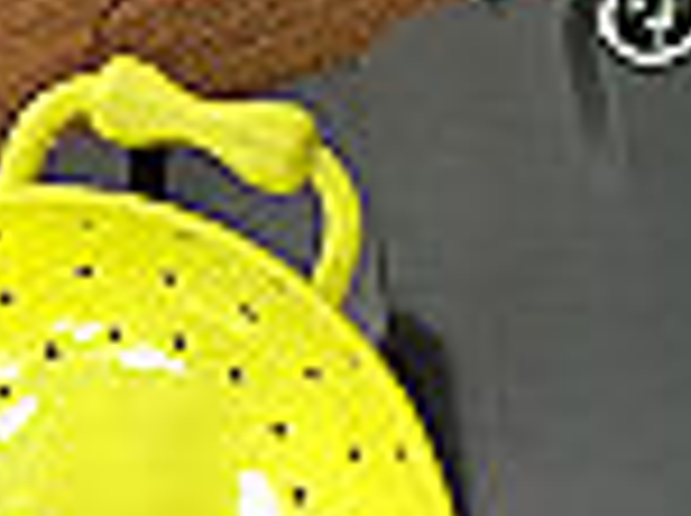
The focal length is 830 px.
Ranking the spot at pixel column 621, row 234 and the spot at pixel column 317, row 96 by depth, the farther comes out as the spot at pixel column 317, row 96.
From the lens, the spot at pixel column 548, row 419 is about 0.422 m away.
From the lens, the spot at pixel column 502, row 59 is about 0.475 m away.
Taking depth into account, the spot at pixel column 317, row 96 and the spot at pixel column 686, row 87 are 0.255 m apart.
